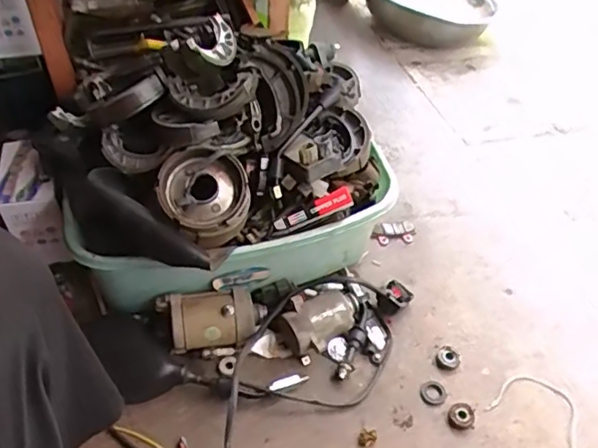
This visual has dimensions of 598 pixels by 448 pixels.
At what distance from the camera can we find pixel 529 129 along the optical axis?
3.886 feet

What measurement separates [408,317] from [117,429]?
1.374 ft

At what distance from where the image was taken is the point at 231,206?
25.76 inches

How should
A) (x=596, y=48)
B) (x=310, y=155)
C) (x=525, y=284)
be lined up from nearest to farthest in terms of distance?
(x=310, y=155), (x=525, y=284), (x=596, y=48)

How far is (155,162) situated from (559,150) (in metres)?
0.85

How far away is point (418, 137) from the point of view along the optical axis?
109.4cm

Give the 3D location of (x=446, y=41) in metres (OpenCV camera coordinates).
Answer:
(0.332, -0.410, 1.300)

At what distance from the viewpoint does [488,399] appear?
757mm

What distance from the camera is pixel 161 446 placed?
2.262 ft

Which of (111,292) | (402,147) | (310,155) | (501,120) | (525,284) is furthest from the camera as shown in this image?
(501,120)

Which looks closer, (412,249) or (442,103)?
(412,249)

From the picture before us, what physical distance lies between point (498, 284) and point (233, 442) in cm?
45.7

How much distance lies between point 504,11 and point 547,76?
19.8 cm

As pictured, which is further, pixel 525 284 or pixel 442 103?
pixel 442 103

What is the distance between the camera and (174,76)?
2.246 feet

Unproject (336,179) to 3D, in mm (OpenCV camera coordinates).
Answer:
(49, -59, 753)

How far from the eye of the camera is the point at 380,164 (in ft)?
2.62

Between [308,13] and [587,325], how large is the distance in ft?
2.14

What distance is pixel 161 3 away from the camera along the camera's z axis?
105.1 centimetres

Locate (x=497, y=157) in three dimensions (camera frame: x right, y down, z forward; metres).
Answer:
(0.382, -0.129, 1.114)

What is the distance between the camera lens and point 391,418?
731 millimetres

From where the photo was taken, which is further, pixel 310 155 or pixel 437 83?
pixel 437 83

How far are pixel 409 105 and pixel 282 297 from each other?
57.5 centimetres
